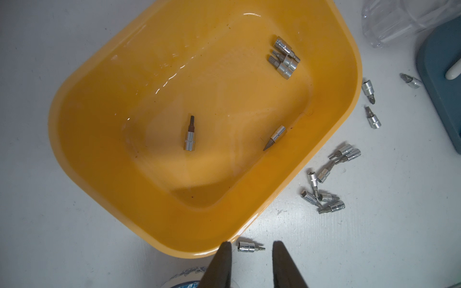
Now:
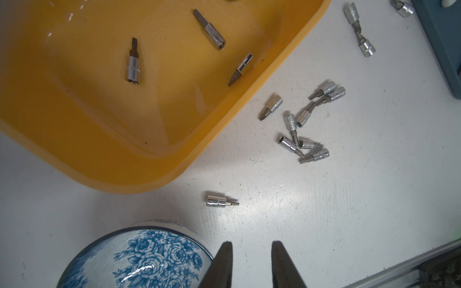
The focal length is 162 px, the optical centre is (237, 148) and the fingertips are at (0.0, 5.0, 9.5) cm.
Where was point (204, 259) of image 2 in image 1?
out of view
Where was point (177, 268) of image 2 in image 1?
out of view
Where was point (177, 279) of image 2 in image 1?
out of view
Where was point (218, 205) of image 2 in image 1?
[249, 250]
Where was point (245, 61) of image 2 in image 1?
[279, 132]
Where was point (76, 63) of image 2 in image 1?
[145, 135]
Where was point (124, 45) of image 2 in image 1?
[183, 120]
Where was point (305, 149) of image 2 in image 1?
[324, 202]
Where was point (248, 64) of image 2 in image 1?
[281, 134]
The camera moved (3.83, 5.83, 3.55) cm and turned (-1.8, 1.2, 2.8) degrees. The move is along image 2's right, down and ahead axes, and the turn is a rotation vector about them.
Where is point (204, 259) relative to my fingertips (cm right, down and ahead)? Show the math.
Match in image 1: out of view, so can't triangulate
Depth by eye ≈ 16.6 cm
Right of the camera ≈ -3.4 cm
Down from the camera ≈ 10.6 cm
From the fingertips = (right, down, depth) - fingertips = (-3.4, 10.6, 16.6) - (0.0, 5.0, 9.5) = (-3.4, 5.6, 7.1) cm
Would the fingertips close on that exact spot? no
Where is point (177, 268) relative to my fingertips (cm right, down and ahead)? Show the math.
Match in image 1: out of view, so can't triangulate
Depth by eye ≈ 17.4 cm
Right of the camera ≈ -6.5 cm
Down from the camera ≈ 12.1 cm
From the fingertips = (right, down, depth) - fingertips = (-6.5, 12.1, 17.4) - (0.0, 5.0, 9.5) = (-6.5, 7.1, 7.9) cm
Would the fingertips close on that exact spot? no
